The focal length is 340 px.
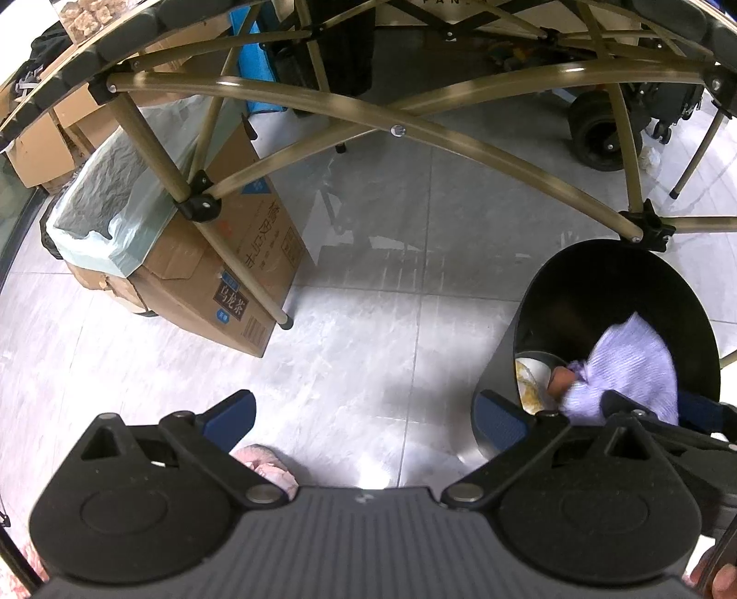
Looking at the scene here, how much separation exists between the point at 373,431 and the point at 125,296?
14.73 inches

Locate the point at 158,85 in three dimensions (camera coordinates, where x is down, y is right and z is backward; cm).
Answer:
(-13.8, -12.8, -15.0)

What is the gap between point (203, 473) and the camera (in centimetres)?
6.5

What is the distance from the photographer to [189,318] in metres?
0.421

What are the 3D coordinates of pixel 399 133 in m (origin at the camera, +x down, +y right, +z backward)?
(-0.098, 0.019, -0.176)

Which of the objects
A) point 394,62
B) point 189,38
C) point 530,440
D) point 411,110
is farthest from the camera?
point 394,62

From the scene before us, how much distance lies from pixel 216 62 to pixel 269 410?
804 millimetres

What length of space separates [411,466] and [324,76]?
0.674 metres

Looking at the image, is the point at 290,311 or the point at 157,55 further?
the point at 290,311

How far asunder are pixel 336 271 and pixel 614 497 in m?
0.566

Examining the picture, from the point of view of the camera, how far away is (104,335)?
0.625 meters

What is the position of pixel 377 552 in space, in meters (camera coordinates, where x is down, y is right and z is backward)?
(0.039, 0.002, -0.045)

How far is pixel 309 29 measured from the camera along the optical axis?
0.429 metres

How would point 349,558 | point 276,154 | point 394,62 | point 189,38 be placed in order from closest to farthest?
point 349,558, point 276,154, point 189,38, point 394,62

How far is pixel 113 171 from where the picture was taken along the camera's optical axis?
14.54 inches

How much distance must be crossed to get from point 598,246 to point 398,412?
1.148 feet

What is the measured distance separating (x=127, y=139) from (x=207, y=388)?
0.430m

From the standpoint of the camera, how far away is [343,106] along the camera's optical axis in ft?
0.541

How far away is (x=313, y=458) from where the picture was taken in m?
0.471

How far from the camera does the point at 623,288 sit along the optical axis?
11.02 inches

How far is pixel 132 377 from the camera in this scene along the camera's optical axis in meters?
0.570

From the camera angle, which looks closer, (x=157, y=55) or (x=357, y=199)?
(x=157, y=55)

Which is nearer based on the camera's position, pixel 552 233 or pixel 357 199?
pixel 552 233
